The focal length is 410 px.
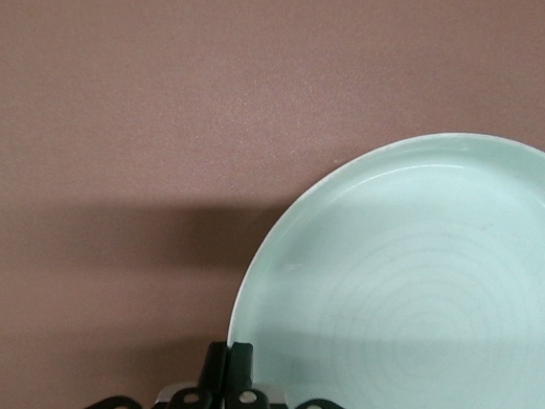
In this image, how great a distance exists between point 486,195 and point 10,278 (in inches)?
8.24

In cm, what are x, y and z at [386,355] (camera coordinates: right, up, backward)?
(5.1, -6.7, -18.1)

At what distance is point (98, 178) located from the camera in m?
0.174

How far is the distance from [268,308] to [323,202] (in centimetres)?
5.0

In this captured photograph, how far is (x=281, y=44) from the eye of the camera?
0.177 m

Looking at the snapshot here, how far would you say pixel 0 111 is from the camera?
17.0cm

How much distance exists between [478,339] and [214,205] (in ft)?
0.434

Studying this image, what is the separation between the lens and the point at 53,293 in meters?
0.175

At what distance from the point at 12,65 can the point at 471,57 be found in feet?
0.654

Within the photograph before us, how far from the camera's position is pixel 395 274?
0.178 m

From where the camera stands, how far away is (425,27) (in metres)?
0.181

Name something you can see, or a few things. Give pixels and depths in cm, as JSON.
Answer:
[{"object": "green plate", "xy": [418, 304], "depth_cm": 18.0}]

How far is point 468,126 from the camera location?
184 mm

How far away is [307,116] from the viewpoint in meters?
0.179

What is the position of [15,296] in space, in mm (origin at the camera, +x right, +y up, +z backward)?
(-115, -41, -174)
